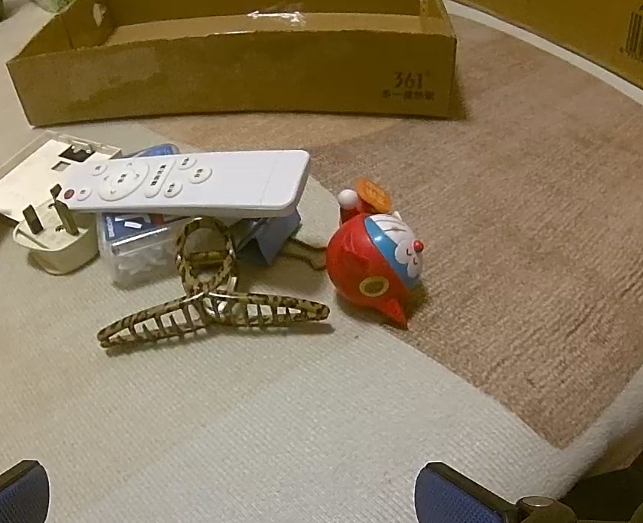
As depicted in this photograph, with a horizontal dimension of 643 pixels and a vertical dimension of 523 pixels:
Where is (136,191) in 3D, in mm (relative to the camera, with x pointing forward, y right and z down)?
(279, -94, -38)

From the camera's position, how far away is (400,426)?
8.87 inches

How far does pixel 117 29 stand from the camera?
552 mm

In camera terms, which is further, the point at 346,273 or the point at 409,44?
the point at 409,44

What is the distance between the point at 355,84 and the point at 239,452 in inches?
10.49

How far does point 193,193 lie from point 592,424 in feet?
0.706

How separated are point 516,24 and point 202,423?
0.519 meters

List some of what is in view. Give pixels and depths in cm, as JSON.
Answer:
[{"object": "open shallow cardboard box", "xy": [233, 74], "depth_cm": 38.1}, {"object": "red round toy", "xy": [376, 258], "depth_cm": 24.8}]

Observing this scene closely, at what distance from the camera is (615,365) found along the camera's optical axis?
0.244 metres

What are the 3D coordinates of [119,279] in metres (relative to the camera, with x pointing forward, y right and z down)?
(0.291, -0.109, 0.009)

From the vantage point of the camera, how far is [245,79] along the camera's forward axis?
1.260 ft

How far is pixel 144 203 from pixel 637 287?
0.267 m

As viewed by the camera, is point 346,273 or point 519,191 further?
point 519,191

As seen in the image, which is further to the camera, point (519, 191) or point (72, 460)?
point (519, 191)

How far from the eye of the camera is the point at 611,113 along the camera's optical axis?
0.417 m

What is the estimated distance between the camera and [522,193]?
1.119ft

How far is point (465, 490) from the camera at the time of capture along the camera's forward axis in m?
0.107

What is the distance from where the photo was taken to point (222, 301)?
0.261 metres
